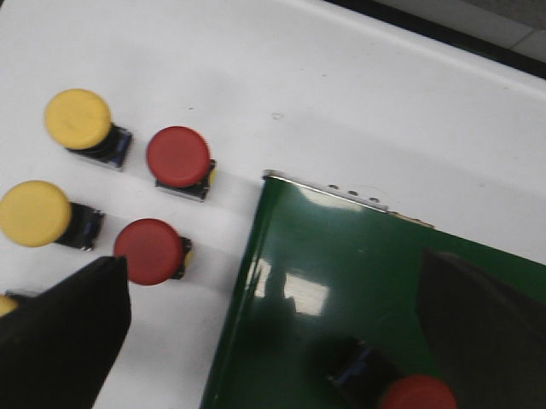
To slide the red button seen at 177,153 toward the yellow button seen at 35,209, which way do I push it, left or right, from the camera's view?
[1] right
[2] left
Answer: [2]
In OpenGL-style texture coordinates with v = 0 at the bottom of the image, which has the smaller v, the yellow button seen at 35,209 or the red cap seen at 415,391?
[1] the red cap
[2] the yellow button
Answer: [1]
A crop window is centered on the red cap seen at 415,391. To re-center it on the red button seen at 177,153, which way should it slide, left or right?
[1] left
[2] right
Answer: [1]
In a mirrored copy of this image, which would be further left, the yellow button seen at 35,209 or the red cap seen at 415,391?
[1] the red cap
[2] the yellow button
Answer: [1]
